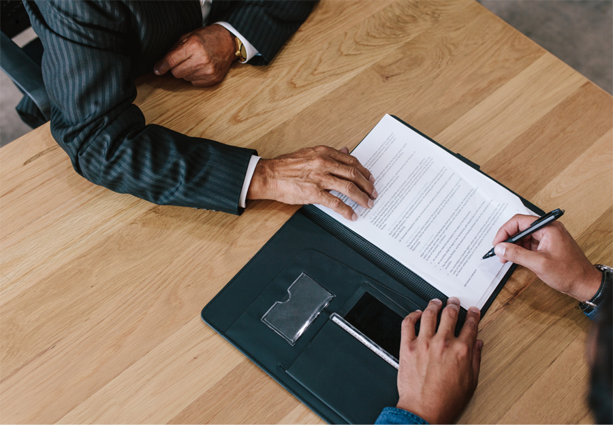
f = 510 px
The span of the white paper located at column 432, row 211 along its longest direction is 31.4 cm.
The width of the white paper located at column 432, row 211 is 19.4 cm.
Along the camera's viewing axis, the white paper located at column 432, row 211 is 80.8 cm out.
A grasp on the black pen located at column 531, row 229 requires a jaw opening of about 1.2 cm.
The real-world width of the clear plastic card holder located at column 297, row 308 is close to 5.4 cm.
